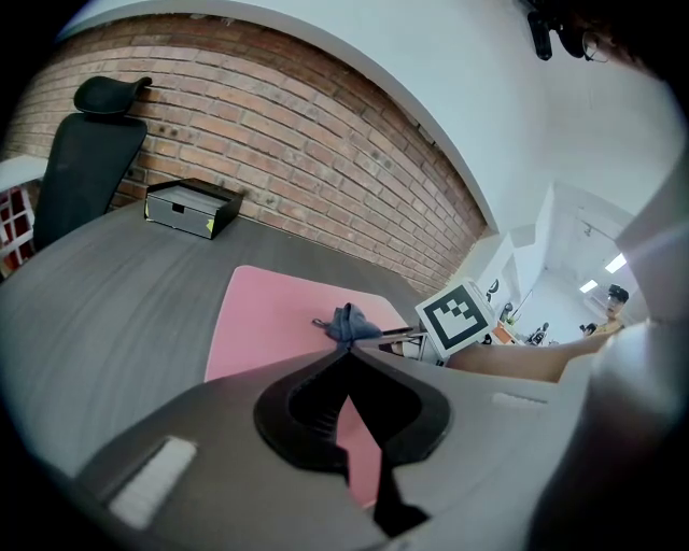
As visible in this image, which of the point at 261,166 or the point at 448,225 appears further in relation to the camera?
the point at 448,225

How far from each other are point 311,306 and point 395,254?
2.257ft

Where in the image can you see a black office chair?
(80, 161)

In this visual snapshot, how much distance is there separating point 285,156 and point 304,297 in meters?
0.499

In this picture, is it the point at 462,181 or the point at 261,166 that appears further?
the point at 462,181

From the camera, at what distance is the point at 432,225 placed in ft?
2.863

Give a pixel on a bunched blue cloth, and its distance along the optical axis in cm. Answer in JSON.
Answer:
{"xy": [347, 321], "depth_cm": 25.4}

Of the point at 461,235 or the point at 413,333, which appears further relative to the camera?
the point at 461,235

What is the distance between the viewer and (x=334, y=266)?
56.4cm

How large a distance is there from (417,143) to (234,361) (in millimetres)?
935

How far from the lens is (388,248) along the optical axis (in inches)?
33.30

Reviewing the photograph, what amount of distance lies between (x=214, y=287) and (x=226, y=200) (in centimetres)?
32.4

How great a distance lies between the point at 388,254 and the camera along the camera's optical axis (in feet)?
2.855

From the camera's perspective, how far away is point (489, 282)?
119.2cm

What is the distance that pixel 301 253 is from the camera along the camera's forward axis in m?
0.525

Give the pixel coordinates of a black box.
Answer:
[193, 206]

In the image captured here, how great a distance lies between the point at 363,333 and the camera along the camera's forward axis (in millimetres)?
243

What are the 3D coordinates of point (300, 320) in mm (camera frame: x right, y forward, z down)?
(-79, 273, 83)

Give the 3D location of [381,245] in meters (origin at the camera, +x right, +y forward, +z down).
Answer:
(0.184, 0.823, -0.141)

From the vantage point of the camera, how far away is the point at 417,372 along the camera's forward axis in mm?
67
